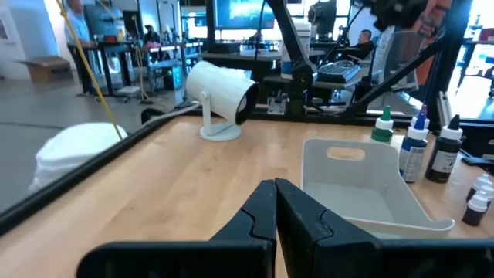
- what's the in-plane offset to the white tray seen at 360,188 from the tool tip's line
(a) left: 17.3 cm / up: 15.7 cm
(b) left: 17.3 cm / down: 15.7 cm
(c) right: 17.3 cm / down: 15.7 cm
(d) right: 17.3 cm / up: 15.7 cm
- c
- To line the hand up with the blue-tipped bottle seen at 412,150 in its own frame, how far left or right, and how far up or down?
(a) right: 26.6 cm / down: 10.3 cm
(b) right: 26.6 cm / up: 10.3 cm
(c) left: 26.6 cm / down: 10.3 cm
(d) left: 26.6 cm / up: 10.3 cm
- a
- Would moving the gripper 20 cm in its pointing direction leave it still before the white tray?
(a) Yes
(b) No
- a
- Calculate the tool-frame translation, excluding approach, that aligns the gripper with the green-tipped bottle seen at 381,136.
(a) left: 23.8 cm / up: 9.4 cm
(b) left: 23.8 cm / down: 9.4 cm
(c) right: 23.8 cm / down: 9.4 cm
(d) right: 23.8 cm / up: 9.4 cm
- c
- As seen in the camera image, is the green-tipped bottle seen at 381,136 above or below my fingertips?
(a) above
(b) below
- a
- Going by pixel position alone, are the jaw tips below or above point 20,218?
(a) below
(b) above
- b
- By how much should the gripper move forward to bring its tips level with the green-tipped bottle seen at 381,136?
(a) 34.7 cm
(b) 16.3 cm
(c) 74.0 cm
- a
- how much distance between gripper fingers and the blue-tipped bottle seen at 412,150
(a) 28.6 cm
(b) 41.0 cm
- b
